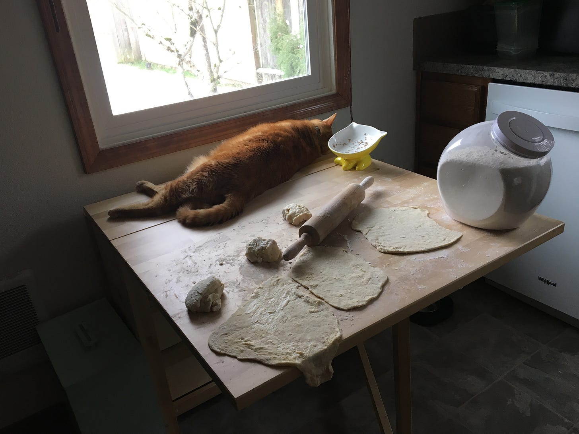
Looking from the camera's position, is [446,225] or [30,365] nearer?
[446,225]

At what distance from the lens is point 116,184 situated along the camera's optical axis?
151 centimetres

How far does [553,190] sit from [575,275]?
0.35 meters

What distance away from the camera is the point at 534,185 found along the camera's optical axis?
103 centimetres

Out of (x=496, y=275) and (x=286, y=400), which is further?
(x=496, y=275)

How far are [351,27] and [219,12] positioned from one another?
21.7 inches

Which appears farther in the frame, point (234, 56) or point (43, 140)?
point (234, 56)

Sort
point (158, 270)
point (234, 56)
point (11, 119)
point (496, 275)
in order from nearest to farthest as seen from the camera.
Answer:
1. point (158, 270)
2. point (11, 119)
3. point (234, 56)
4. point (496, 275)

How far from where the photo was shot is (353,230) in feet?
3.94

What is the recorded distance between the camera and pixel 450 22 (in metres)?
2.11

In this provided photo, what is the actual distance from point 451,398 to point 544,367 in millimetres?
398

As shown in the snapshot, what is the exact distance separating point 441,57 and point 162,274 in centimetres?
167

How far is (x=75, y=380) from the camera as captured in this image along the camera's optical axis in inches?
50.9

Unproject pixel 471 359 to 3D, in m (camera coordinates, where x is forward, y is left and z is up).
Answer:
(1.77, -0.70, -0.55)

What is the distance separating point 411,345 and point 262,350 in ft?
3.94

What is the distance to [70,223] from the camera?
147 cm

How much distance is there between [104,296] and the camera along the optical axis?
63.6 inches

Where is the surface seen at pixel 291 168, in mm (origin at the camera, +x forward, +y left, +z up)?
(1528, -6, 163)

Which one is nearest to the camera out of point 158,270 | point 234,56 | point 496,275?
point 158,270

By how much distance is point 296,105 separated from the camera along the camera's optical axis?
5.85 feet

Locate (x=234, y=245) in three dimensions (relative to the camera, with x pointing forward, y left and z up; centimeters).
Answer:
(117, 14, -7)

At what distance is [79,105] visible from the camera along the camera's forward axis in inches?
54.0

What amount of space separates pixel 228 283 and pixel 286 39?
1127mm
